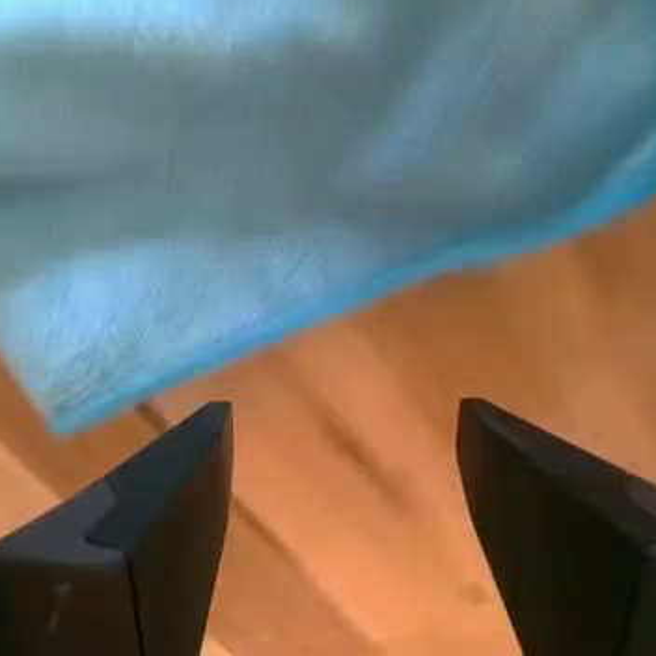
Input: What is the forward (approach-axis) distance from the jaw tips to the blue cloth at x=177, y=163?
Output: 3.1 cm
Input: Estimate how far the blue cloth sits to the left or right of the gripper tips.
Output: Left by 3.4 cm
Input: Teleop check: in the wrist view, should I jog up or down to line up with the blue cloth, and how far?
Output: Up by 4.3 cm
